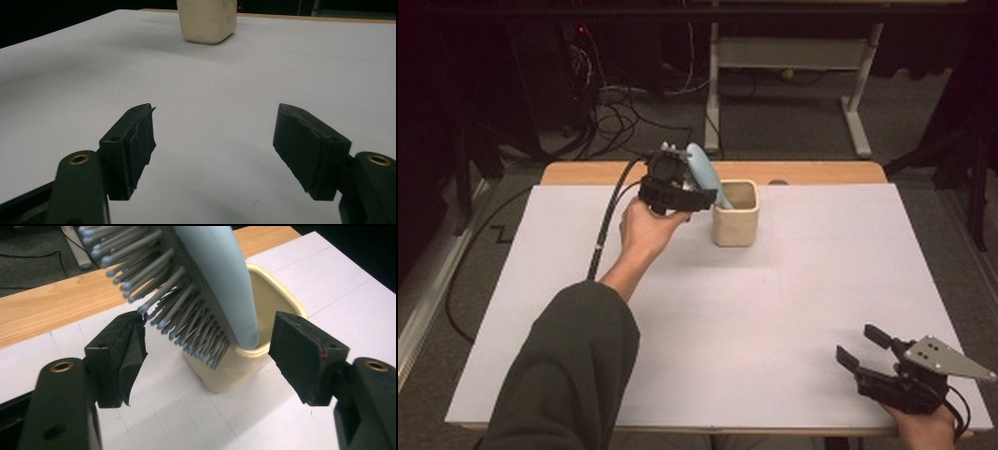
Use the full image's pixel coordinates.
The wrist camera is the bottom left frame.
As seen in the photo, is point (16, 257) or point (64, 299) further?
point (16, 257)

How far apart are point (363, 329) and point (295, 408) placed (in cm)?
19.0

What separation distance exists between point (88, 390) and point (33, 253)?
5.093ft

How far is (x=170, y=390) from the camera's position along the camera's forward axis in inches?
9.03

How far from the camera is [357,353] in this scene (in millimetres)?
290

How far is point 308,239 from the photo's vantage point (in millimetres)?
413

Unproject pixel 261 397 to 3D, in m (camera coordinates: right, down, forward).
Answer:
(0.075, 0.070, 0.239)

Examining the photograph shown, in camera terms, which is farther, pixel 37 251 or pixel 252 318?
pixel 37 251

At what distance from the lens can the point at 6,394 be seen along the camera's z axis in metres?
0.205

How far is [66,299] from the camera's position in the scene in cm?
29.3

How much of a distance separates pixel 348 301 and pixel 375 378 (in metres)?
0.349

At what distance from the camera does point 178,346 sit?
0.841ft

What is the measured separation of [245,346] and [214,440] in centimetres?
14.3

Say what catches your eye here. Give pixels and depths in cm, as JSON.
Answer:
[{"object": "hairbrush", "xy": [215, 277], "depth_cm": 6.5}]

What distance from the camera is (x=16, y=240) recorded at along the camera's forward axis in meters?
1.223

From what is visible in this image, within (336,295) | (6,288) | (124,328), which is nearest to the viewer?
(124,328)

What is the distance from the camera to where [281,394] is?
24.4cm

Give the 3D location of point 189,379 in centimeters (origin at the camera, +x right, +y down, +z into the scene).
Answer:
(-1.1, 4.8, 23.8)
